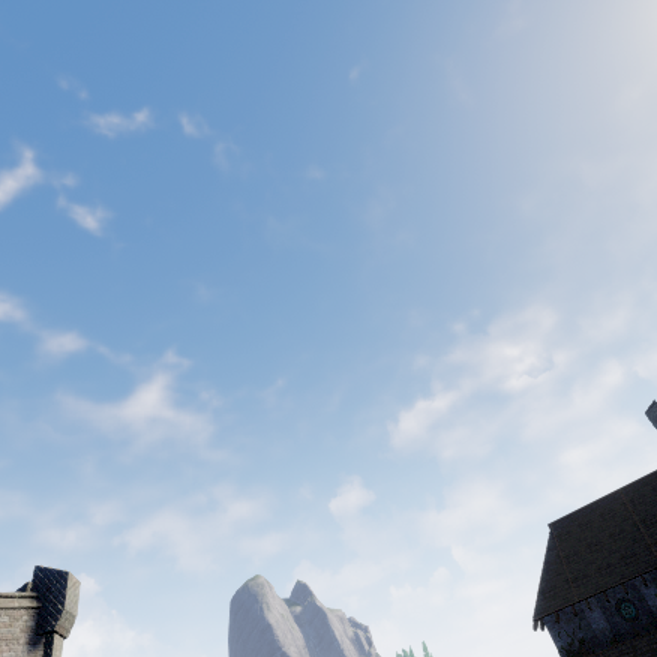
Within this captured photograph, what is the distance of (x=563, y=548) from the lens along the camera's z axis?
122 ft

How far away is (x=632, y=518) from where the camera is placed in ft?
115

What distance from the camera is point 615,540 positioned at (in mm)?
34705

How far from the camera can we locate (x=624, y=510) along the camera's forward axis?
35.8 m

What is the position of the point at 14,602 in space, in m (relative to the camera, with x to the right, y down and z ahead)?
(-10.59, 9.12, 17.25)

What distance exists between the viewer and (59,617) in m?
17.6

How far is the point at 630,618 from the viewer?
32125 millimetres

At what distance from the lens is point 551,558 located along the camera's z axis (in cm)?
3739

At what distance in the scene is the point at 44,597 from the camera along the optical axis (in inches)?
705

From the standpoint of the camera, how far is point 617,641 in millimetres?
31967

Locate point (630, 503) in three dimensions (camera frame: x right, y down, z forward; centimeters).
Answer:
(2221, 1256, 3584)

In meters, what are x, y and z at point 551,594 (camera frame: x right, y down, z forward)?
(15.92, 18.67, 35.43)
